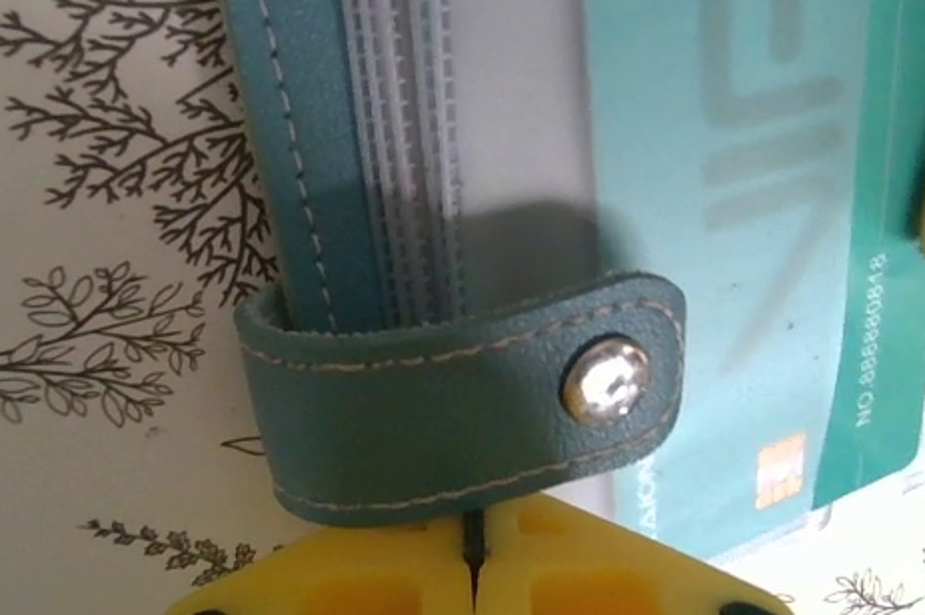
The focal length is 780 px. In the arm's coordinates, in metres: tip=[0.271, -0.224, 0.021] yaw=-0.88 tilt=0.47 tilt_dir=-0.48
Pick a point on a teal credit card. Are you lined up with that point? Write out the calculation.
Teal credit card: pixel (778, 36)
Spot straight below the gripper: (447, 488)
Gap right in the picture ≈ 0.036 m
Gap up in the picture ≈ 0.056 m
Picture right, in the arm's axes = (cos(yaw), sin(yaw)) = (cos(-0.88), sin(-0.88)) = (0.637, -0.771)
Picture up, in the arm's axes = (-sin(yaw), cos(yaw)) = (0.771, 0.637)
Move = gap right × picture right + gap up × picture up = 0.036 × (0.637, -0.771) + 0.056 × (0.771, 0.637) = (0.066, 0.008) m
Goal = tip + move = (0.271, -0.224) + (0.066, 0.008) = (0.337, -0.216) m
Length of the move = √(0.066² + 0.008²) = 0.066 m
Lined up (within 0.02 m)? 0.066 ≥ 0.02, so no
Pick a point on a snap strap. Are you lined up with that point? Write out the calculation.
Snap strap: pixel (418, 424)
Spot straight below the gripper: (447, 488)
Gap right in the picture ≈ -0.011 m
Gap up in the picture ≈ 0.022 m
Picture right, in the arm's axes = (cos(yaw), sin(yaw)) = (cos(-0.88), sin(-0.88)) = (0.637, -0.771)
Picture up, in the arm's axes = (-sin(yaw), cos(yaw)) = (0.771, 0.637)
Move = gap right × picture right + gap up × picture up = -0.011 × (0.637, -0.771) + 0.022 × (0.771, 0.637) = (0.010, 0.022) m
Goal = tip + move = (0.271, -0.224) + (0.010, 0.022) = (0.281, -0.202) m
Length of the move = √(0.010² + 0.022²) = 0.024 m
Lined up (within 0.02 m)? 0.024 ≥ 0.02, so no
